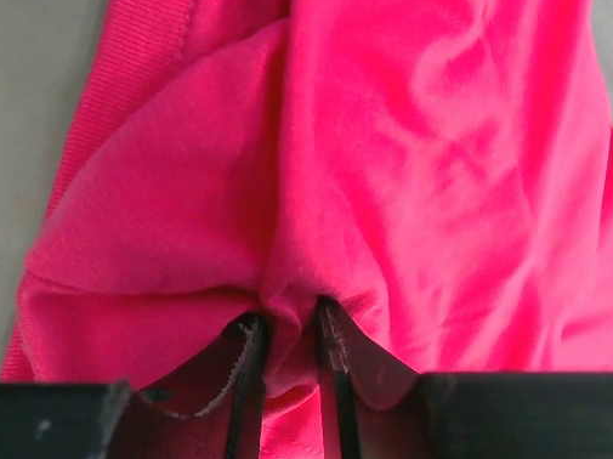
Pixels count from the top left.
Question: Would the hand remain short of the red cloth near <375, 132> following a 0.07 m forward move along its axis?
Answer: No

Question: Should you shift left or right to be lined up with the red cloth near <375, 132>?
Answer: For the red cloth near <375, 132>, it's right.

